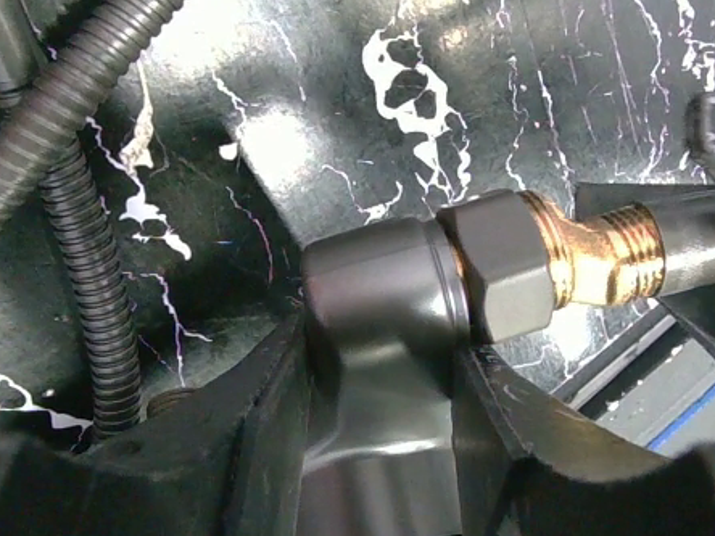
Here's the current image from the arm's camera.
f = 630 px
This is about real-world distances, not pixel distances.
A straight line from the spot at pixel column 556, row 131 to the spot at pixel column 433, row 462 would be 0.153 metres long.
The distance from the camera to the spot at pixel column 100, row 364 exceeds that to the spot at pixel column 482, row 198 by 0.063 metres.
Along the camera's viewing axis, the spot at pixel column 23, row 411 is 0.195 metres out.
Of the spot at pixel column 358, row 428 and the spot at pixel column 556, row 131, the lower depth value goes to the spot at pixel column 358, row 428.
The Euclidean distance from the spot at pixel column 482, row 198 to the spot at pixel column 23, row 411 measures 0.155 metres.
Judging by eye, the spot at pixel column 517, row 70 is 0.224 metres from the camera.
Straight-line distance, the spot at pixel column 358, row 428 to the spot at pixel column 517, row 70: 0.150 metres.
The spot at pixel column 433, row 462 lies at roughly 0.146 metres from the camera.
